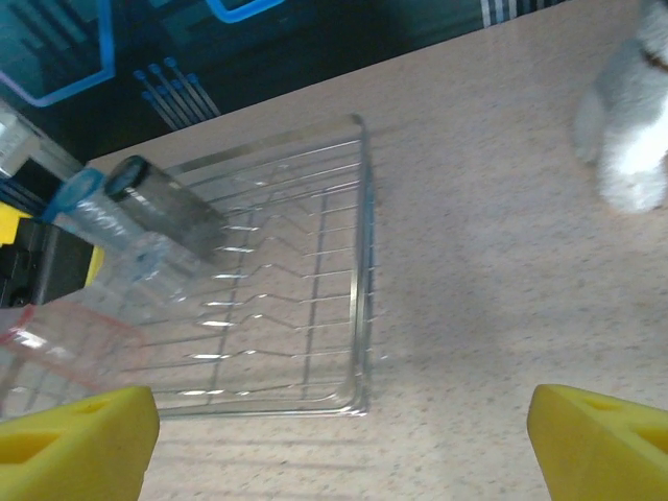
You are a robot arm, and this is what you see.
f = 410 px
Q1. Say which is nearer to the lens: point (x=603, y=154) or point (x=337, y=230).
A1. The nearer one is point (x=603, y=154).

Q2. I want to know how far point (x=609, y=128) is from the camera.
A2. About 35.6 cm.

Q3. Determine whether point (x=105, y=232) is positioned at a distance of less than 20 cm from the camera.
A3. No

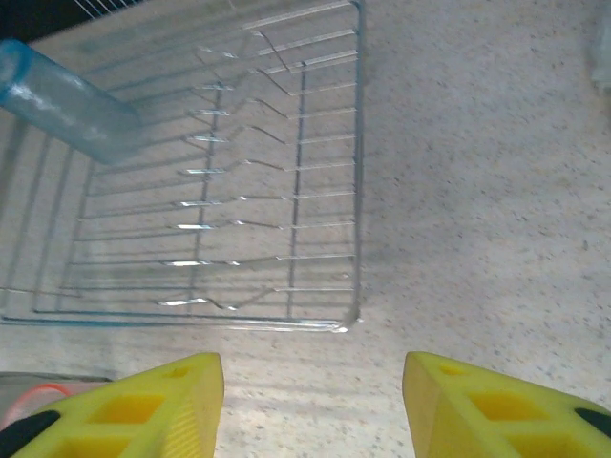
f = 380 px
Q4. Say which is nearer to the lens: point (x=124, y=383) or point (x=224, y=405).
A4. The nearer one is point (x=124, y=383).

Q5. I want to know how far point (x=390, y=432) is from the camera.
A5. About 30.1 cm.

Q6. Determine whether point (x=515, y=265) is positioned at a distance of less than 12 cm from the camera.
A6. No

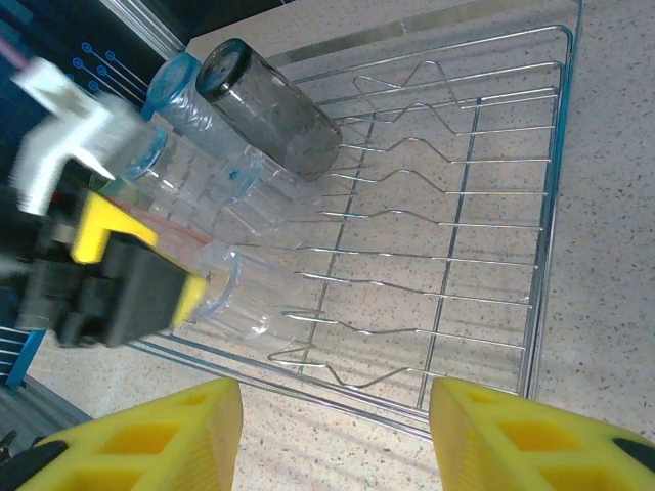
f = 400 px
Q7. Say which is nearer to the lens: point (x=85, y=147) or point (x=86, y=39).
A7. The nearer one is point (x=85, y=147).

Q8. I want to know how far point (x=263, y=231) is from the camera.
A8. About 38.0 cm.

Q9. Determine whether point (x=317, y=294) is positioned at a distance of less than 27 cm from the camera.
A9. No

